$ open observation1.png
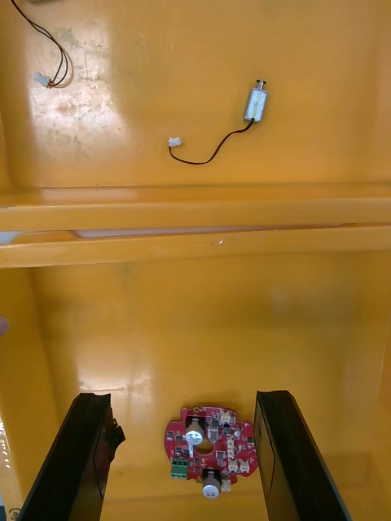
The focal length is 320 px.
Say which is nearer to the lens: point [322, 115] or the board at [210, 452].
point [322, 115]
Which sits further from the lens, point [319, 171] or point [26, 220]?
point [319, 171]
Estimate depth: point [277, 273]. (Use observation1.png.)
10.3 in
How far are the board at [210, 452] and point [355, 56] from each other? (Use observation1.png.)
13.6 in
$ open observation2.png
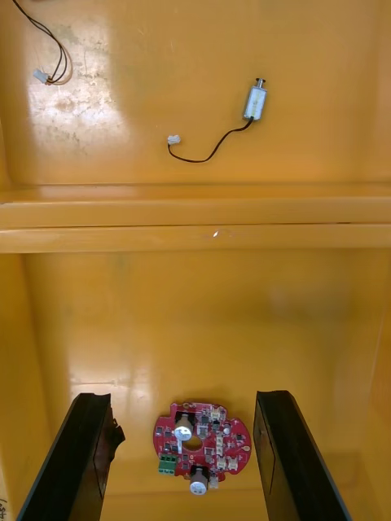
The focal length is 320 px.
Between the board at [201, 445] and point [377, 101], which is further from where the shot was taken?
the board at [201, 445]
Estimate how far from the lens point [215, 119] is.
9.0 in
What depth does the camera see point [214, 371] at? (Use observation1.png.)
11.1 in
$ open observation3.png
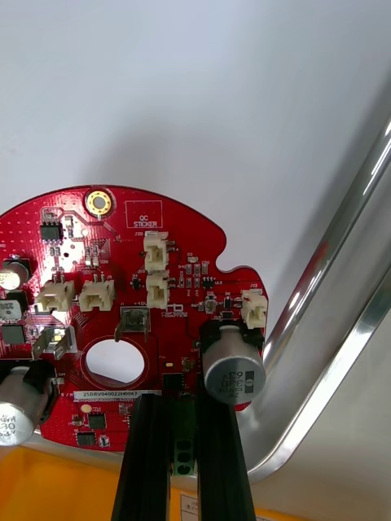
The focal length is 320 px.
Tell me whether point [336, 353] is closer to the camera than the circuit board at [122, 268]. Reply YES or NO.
NO
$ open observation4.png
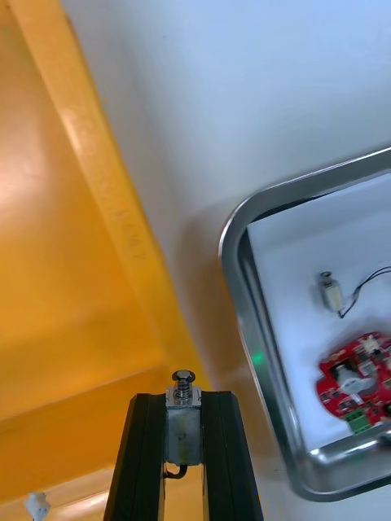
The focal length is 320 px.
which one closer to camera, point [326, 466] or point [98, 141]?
point [98, 141]
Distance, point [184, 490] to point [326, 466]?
4.7 in
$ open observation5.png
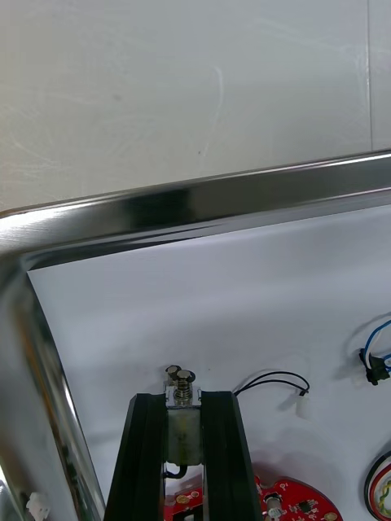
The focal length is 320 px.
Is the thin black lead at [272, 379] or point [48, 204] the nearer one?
point [48, 204]
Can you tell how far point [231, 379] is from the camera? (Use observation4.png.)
9.6 in
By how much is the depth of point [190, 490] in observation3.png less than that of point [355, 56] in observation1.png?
1.1 in
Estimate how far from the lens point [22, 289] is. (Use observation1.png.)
9.8 in
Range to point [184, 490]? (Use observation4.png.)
10.6 in
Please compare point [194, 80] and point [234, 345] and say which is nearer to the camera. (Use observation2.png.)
point [194, 80]
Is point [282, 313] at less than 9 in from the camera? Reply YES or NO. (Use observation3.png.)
YES
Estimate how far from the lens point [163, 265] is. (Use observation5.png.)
4.8 in
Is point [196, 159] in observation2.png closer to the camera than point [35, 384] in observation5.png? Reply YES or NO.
NO
